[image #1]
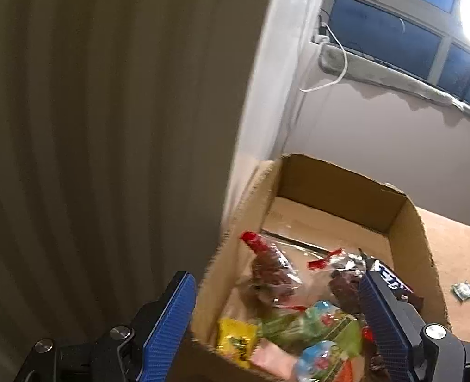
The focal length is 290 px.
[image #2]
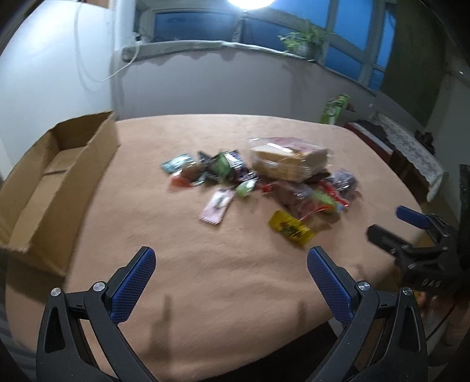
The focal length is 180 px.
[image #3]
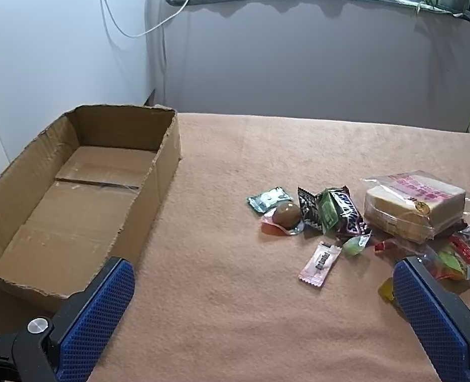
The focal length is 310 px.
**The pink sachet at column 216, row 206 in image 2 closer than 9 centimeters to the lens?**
No

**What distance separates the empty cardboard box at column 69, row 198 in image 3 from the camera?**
32.4 centimeters

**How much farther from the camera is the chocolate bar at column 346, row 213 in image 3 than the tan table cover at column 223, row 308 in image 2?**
16.7 centimeters

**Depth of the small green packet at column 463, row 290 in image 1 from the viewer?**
24.7 centimeters

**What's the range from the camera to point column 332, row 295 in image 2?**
6.8 centimeters

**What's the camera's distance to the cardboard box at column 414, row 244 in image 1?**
24.3 centimeters

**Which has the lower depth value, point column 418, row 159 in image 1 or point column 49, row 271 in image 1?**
Point column 49, row 271 in image 1

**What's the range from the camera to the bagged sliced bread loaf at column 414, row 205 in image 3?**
24.5 centimeters

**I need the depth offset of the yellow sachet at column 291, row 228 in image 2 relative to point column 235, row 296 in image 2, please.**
4.1 centimeters

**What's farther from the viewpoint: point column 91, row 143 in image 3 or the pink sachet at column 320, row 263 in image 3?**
Point column 91, row 143 in image 3

